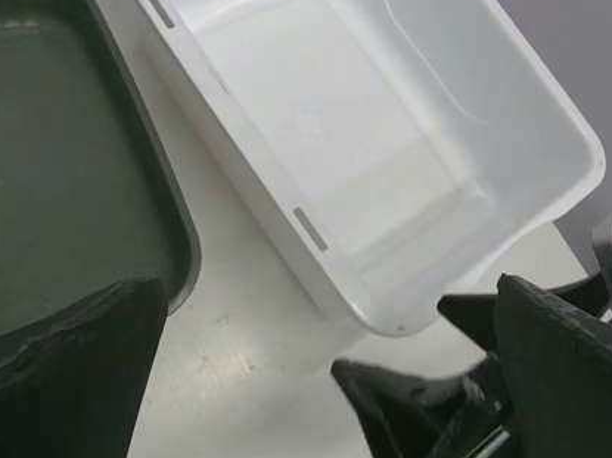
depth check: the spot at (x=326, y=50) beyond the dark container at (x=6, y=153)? yes
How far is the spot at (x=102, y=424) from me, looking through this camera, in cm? ~11.6 centimeters
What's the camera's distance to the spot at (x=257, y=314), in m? ~0.542 meters
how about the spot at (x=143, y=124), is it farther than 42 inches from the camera no
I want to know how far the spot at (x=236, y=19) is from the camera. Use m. ~0.631 meters
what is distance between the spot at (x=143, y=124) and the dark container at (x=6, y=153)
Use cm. ~12.9 centimeters
